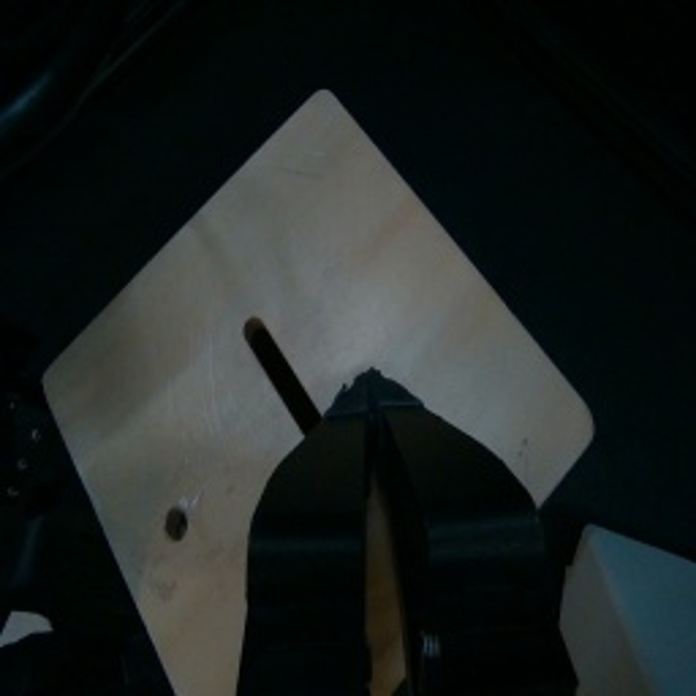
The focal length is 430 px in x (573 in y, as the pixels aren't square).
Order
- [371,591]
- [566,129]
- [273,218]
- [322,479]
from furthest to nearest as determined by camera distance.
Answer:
[566,129] → [273,218] → [371,591] → [322,479]

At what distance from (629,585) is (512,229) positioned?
0.161 meters

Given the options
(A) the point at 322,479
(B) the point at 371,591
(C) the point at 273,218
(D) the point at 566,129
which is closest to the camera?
(A) the point at 322,479

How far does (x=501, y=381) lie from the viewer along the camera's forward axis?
0.143 meters

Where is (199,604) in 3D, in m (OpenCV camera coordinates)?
(-0.048, 0.062, 0.136)

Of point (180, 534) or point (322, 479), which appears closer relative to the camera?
point (322, 479)

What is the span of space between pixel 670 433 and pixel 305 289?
0.685ft

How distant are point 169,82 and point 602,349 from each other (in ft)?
1.117

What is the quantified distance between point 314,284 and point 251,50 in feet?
0.804

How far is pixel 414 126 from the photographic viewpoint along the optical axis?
0.299m

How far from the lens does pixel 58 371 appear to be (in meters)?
0.161

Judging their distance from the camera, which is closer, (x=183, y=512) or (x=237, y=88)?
(x=183, y=512)

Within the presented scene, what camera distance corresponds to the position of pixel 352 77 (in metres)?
0.316

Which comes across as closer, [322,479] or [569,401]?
[322,479]

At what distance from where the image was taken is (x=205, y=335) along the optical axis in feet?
0.518

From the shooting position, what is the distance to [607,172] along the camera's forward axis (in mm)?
272

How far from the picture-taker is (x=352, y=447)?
3.82 inches

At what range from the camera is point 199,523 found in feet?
0.464

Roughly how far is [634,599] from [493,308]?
111 millimetres

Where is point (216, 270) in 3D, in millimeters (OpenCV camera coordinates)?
(-52, -22, 164)

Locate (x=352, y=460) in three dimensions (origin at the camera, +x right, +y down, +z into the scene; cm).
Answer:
(0.0, 1.9, 9.2)

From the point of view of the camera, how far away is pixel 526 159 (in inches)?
11.10

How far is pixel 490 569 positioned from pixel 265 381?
98 mm
